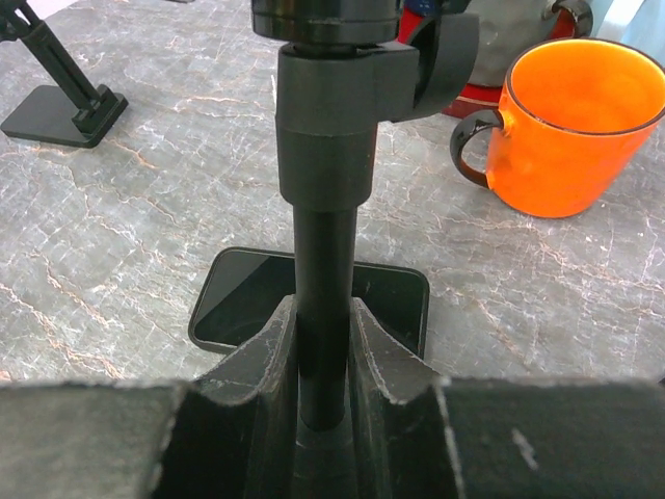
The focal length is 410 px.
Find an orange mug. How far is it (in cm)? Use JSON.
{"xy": [583, 99], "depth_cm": 27.9}
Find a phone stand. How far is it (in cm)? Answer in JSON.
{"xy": [73, 113], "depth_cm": 39.6}
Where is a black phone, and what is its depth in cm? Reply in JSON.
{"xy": [247, 281], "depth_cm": 27.9}
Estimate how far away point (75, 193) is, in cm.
35.4
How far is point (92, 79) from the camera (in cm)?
44.1
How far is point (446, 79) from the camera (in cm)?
10.1
